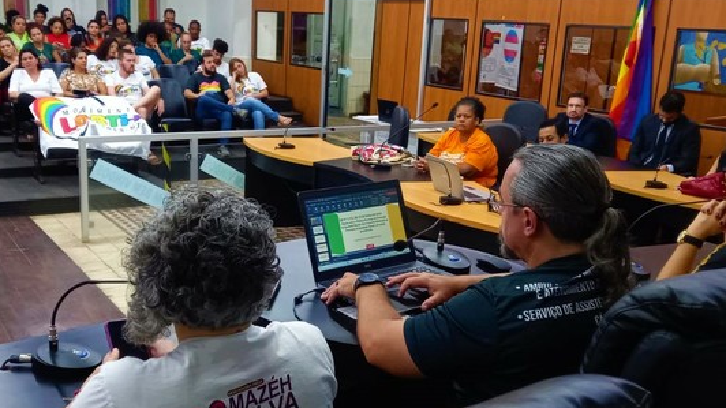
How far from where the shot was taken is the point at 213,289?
1133mm

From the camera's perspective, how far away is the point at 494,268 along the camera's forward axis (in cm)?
245

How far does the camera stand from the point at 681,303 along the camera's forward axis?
112cm

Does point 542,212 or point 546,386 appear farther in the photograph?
point 542,212

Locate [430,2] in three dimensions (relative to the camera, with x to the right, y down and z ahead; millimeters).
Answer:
(749, -2280, 8512)

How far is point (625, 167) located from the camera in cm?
552

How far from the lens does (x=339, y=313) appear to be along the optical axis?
6.65 ft

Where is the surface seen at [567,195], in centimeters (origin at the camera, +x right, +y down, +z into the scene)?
(44, -2, 167)

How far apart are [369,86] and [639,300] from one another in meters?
8.60

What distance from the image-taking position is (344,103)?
1002 centimetres

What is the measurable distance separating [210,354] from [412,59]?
794 centimetres

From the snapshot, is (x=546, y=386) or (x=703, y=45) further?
(x=703, y=45)

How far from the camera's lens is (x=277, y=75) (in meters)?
11.1

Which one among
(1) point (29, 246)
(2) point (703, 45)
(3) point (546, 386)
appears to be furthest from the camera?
(2) point (703, 45)

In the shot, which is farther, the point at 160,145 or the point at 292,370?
the point at 160,145

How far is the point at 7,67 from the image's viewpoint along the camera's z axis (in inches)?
282

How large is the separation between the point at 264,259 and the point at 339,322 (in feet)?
2.87

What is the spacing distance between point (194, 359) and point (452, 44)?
756cm

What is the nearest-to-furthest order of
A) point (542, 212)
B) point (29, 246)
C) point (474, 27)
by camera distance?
point (542, 212) < point (29, 246) < point (474, 27)

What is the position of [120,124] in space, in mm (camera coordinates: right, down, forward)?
(-2155, -707, 6413)

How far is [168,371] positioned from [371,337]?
0.77 meters

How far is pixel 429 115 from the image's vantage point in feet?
28.7

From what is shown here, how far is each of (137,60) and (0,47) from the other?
1.37 meters
